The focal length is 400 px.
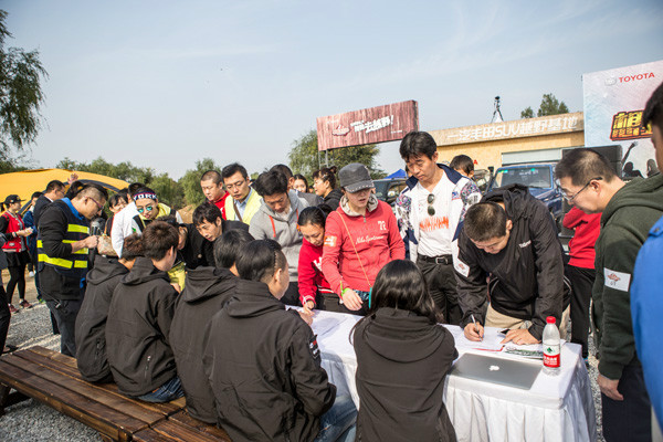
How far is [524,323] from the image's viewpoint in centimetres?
244

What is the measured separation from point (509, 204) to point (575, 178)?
1.12 ft

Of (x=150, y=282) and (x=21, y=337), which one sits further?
(x=21, y=337)

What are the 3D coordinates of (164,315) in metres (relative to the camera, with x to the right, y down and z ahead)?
(-1.03, 0.58, 2.42)

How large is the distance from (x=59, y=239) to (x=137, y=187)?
2.89 ft

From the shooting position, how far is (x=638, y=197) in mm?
1505

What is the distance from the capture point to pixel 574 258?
11.5 ft

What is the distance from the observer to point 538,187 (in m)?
9.40

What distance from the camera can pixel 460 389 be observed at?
1833 mm

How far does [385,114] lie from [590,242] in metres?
17.6

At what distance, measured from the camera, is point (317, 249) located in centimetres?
316

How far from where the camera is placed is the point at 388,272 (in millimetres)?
1795

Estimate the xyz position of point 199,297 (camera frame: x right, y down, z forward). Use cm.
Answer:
(-71, 41, 213)

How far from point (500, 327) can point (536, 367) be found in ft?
2.14

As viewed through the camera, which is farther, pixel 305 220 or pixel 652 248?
pixel 305 220

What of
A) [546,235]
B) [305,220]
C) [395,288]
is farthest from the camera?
[305,220]

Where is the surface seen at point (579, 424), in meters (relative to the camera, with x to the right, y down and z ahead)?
(1.08, 0.89, 1.72)

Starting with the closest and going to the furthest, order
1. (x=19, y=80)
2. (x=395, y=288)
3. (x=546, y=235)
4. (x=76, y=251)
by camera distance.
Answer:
(x=395, y=288) < (x=546, y=235) < (x=76, y=251) < (x=19, y=80)

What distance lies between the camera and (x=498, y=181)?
1012cm

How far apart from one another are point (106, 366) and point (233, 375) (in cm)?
149

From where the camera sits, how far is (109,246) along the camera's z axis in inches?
160

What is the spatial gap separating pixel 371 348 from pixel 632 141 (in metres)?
13.9

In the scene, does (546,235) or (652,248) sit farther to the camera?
(546,235)
